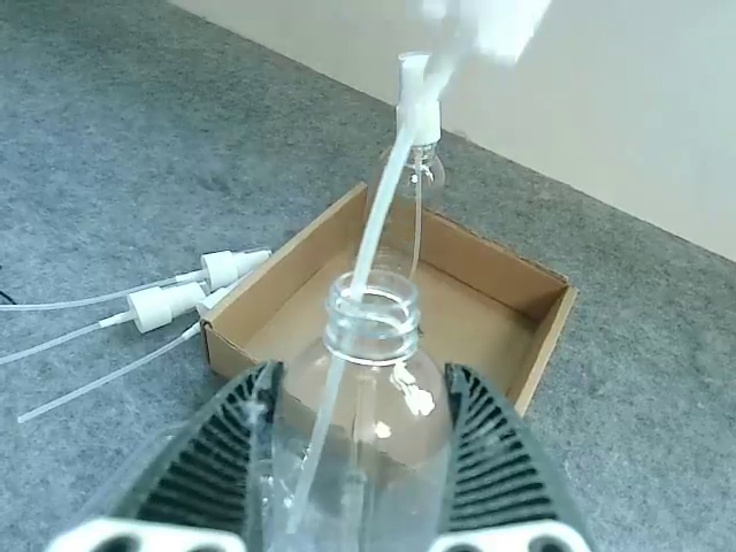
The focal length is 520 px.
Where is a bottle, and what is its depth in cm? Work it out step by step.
Position in the image: (382, 468)
Endpoints: (276, 410), (449, 412)
Size in pixels = √((449 − 276)² + (412 − 410)²) = 173 px
Real size ≈ 3.6 cm
Distance = focal length × real size / size in pixels = 520 × 3.6 / 173 = 10.8 cm
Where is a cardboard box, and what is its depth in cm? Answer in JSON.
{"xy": [495, 307], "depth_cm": 34.0}
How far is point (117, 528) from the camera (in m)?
0.070
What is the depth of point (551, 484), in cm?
8.4
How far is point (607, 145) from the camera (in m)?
0.423
